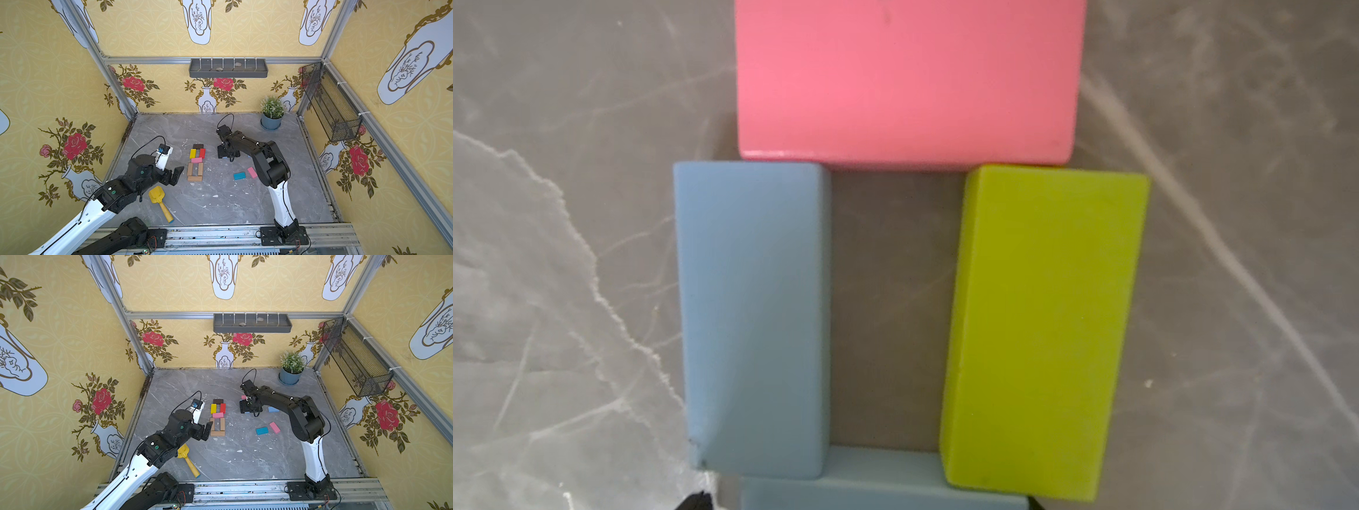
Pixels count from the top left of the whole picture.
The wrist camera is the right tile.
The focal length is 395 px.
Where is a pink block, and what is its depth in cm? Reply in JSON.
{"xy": [908, 68], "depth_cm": 6.9}
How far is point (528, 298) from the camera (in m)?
0.096
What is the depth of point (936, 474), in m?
0.088
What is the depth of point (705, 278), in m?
0.078
